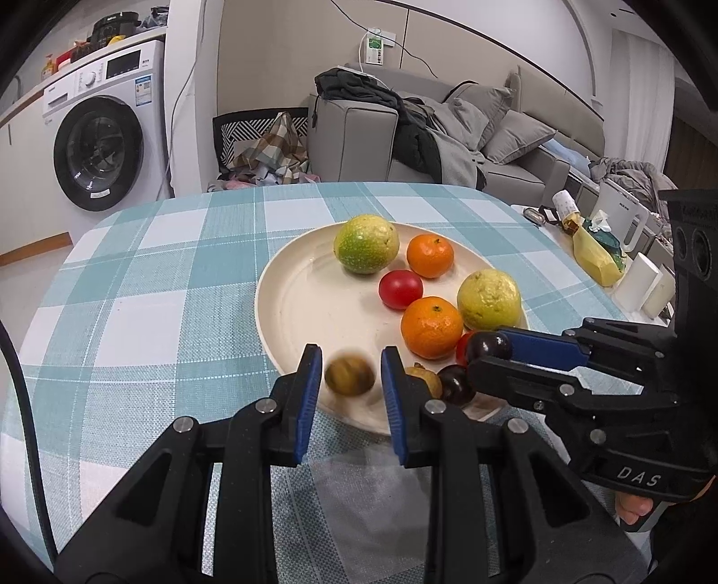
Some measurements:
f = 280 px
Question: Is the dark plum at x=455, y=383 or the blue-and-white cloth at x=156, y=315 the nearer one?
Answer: the dark plum

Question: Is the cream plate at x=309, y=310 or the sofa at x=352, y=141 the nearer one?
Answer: the cream plate

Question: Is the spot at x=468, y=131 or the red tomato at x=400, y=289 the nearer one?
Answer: the red tomato at x=400, y=289

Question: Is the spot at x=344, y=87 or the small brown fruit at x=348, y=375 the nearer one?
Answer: the small brown fruit at x=348, y=375

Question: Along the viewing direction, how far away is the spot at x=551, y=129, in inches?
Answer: roughly 41.4 inches

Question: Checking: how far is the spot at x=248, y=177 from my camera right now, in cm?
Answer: roughly 132.3 centimeters

